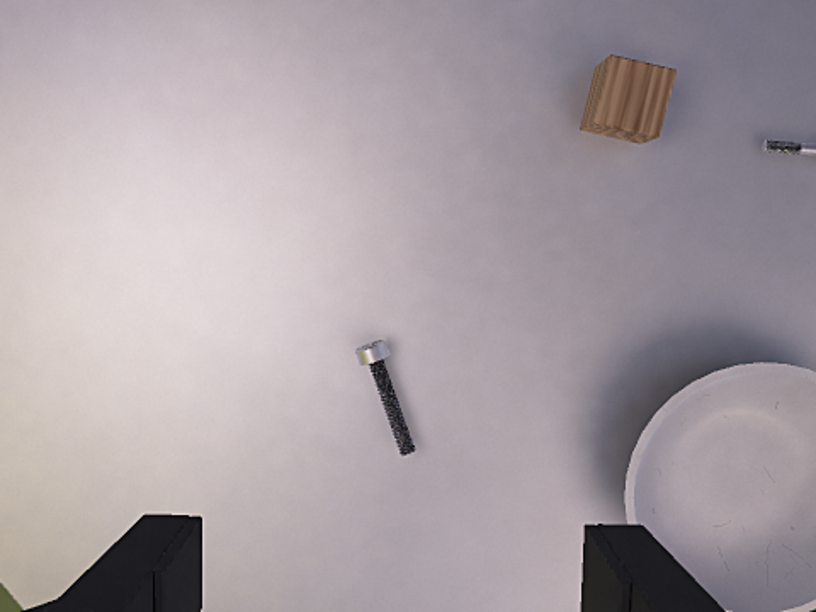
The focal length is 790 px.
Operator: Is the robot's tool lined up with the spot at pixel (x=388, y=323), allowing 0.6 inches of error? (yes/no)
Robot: No.
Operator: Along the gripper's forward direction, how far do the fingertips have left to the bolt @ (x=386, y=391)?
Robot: 5.3 inches.
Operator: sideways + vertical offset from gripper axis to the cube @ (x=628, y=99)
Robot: Right by 2.9 inches, up by 4.0 inches.
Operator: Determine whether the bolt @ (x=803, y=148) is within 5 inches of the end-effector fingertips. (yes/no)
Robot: No.
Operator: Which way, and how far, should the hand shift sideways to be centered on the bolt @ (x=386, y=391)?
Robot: Left by 0.1 inches.
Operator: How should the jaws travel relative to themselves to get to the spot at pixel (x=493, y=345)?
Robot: Right by 1.4 inches, up by 0.8 inches, forward by 5.6 inches.
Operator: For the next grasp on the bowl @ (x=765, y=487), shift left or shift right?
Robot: Right.
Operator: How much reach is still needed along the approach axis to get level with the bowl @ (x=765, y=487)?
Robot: 5.3 inches.
